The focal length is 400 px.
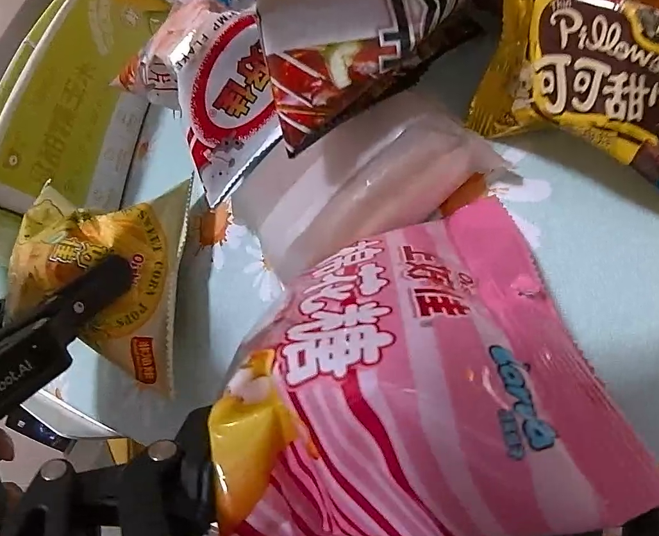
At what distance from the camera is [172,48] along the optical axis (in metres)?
0.150

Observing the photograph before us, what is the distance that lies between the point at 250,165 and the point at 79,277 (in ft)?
0.306

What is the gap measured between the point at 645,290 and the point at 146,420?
255mm

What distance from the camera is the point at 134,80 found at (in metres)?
0.176

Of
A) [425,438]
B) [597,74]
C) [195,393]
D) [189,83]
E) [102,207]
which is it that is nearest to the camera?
[425,438]

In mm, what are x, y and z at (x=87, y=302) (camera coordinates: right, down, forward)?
(-104, 14, 145)

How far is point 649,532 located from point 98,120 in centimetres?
35.8

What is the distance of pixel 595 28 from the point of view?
79 millimetres

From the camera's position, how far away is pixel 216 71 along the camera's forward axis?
0.156 metres

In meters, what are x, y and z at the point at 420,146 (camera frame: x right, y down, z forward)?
(0.031, -0.041, 0.127)

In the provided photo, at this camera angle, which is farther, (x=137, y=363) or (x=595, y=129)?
(x=137, y=363)

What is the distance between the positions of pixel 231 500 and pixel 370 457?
0.031 meters

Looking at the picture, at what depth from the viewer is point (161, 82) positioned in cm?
16.9

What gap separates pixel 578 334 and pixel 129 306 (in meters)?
0.187

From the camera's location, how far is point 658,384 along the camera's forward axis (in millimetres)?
90

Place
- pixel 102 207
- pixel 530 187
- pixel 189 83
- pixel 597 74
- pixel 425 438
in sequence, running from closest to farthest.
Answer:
pixel 425 438 < pixel 597 74 < pixel 530 187 < pixel 189 83 < pixel 102 207

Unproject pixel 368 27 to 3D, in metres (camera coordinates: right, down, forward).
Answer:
(0.011, -0.072, 0.102)

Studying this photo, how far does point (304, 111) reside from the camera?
115 millimetres

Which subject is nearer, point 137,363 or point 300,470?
point 300,470

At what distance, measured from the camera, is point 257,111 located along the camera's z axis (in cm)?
17.2

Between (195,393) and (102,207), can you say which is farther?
(102,207)

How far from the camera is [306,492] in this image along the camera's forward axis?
6.8cm

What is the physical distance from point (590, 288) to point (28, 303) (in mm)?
242
